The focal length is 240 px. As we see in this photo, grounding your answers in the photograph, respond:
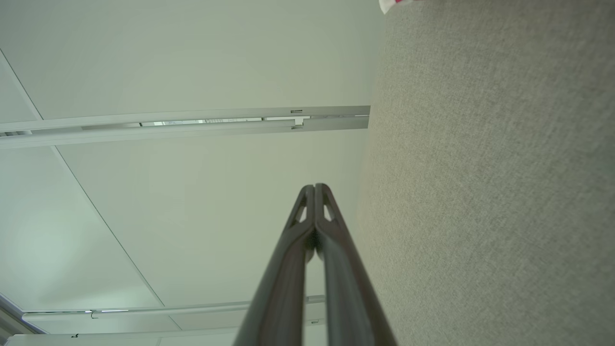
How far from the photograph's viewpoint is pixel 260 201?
875 mm

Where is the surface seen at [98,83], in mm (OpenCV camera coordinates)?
(-573, -244, 621)

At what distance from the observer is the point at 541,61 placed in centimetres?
11.4

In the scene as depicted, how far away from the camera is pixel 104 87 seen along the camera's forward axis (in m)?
0.628

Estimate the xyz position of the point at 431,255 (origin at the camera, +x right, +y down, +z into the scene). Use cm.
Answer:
(11.2, 7.6, 21.7)

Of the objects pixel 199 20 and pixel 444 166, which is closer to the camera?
pixel 444 166

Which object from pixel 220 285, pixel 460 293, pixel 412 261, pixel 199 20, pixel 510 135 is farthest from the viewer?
pixel 220 285

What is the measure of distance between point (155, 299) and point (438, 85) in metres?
1.459

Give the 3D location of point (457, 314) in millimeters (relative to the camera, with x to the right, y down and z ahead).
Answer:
(117, 112, 185)

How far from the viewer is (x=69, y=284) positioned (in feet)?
3.422

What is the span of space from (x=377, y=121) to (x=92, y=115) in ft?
2.622

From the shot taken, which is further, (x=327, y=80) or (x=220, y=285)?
(x=220, y=285)

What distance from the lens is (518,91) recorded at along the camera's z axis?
0.419ft

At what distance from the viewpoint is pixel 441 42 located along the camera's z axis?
19.0 centimetres

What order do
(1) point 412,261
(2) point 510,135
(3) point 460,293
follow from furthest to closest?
(1) point 412,261 > (3) point 460,293 > (2) point 510,135

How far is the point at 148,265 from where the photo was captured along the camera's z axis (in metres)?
1.011

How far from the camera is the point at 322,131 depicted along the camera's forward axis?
0.750m

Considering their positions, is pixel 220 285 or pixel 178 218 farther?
pixel 220 285

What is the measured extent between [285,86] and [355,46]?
0.715ft

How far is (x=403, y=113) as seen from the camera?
261 mm

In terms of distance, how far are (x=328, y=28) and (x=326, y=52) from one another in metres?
0.055

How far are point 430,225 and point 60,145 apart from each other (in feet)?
3.329

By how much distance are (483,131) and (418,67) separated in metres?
0.107
